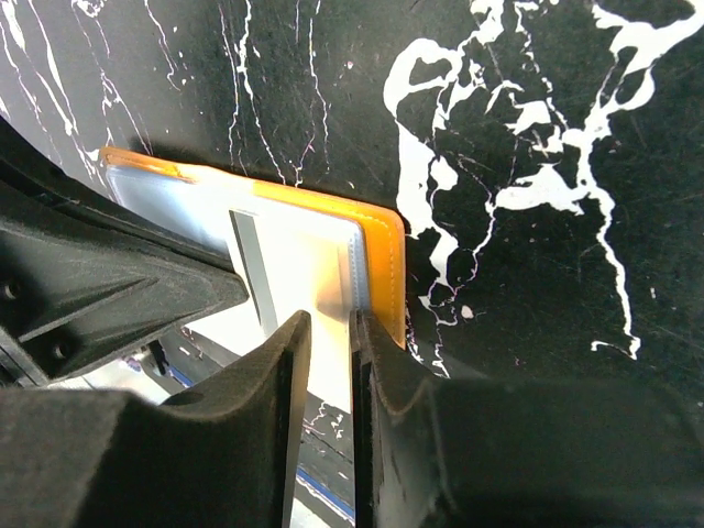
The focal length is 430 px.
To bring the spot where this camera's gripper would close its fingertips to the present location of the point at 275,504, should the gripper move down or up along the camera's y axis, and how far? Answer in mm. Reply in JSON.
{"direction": "down", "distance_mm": 26}

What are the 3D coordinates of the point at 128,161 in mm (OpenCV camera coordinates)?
(-102, -49, 196)

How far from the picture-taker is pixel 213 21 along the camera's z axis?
0.417 ft

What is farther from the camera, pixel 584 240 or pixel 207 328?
pixel 207 328

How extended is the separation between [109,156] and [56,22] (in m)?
0.057

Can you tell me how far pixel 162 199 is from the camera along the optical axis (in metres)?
0.188

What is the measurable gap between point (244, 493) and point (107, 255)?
120 millimetres

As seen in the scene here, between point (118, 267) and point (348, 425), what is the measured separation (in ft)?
0.425

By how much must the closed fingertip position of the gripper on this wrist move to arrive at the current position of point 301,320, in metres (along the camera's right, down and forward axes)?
(-0.007, -0.001, -0.019)

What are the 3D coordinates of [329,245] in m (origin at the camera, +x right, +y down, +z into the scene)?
(-0.008, -0.007, 0.141)

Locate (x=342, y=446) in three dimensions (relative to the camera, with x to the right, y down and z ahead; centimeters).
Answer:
(-0.6, 9.7, 23.6)

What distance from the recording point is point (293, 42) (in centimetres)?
11.4

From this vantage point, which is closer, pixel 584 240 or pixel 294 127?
pixel 584 240

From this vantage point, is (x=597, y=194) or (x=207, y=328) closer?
(x=597, y=194)

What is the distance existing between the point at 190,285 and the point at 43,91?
0.487 feet

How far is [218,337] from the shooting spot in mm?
236

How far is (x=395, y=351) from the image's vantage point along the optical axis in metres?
0.100

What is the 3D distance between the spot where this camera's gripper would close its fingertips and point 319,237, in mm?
28

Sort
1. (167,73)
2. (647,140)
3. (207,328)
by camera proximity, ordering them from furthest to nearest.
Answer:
(207,328) → (167,73) → (647,140)

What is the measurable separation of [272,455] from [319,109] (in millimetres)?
90

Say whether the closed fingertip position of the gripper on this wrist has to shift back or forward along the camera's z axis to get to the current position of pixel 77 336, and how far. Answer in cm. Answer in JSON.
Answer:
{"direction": "forward", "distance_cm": 2.1}

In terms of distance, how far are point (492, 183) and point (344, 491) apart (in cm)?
24.3

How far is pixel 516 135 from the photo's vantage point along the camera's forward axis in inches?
3.66

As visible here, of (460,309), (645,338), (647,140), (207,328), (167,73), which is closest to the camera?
(647,140)

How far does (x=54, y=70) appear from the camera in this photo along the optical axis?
0.204 metres

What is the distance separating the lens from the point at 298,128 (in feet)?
0.425

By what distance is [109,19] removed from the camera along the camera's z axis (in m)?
0.157
